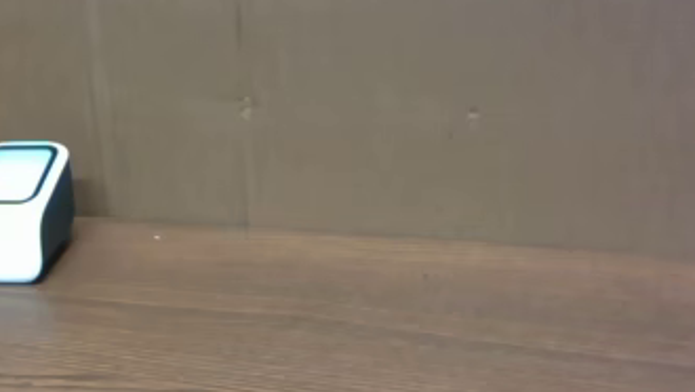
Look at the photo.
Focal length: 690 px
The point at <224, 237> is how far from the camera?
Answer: 24.9 in.
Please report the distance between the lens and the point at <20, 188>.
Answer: 21.3 in.
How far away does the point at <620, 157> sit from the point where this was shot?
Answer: 23.6 in.
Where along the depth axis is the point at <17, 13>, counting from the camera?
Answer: 24.1 in.
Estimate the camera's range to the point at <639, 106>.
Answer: 23.0 in.
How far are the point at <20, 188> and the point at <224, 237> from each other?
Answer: 7.5 in.
